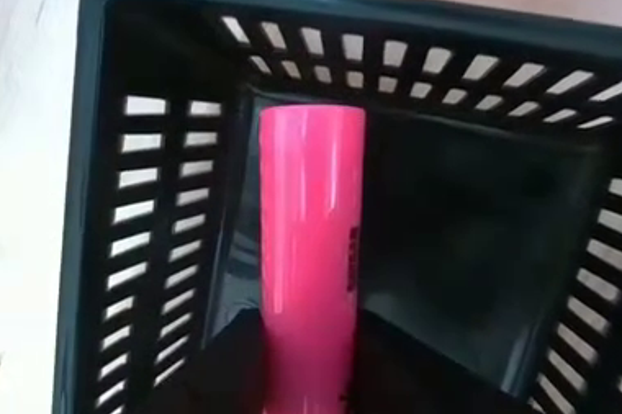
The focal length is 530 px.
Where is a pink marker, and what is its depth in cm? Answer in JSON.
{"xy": [311, 135], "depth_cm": 8.7}
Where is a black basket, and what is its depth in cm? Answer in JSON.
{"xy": [573, 174], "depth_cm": 12.2}
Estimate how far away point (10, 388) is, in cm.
17.8
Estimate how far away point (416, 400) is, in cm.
7.2
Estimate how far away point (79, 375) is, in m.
0.101
